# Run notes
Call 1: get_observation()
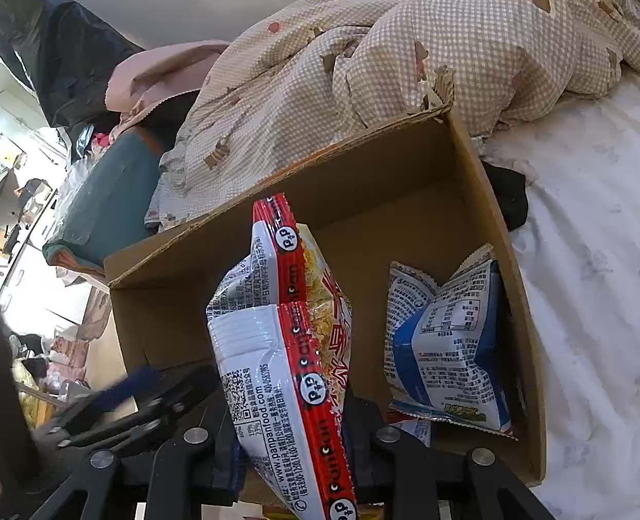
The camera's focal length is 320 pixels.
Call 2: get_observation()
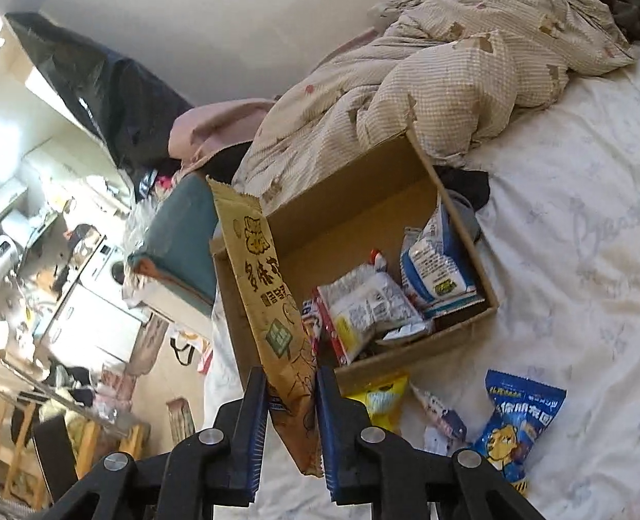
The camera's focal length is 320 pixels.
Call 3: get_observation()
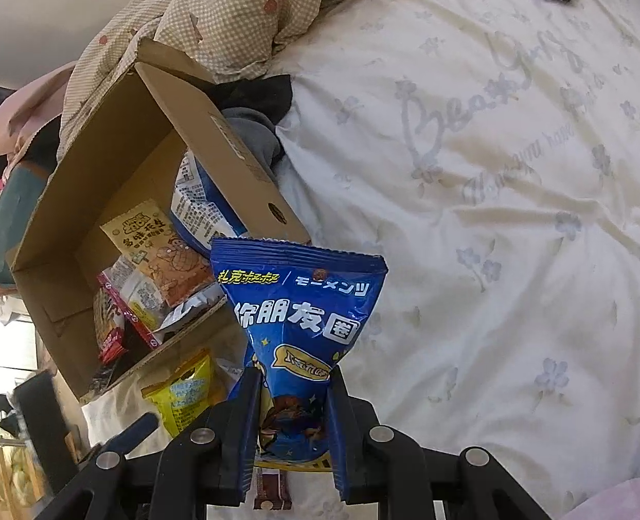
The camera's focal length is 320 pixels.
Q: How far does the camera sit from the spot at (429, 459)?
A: 3 inches.
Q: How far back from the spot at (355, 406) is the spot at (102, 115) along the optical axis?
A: 4 inches.
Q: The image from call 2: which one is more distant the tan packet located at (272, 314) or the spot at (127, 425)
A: The spot at (127, 425).
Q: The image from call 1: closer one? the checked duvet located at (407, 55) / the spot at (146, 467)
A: The spot at (146, 467).
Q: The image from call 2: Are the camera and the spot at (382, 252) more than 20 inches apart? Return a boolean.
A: False
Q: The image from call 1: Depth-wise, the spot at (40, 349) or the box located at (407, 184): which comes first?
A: The box located at (407, 184).
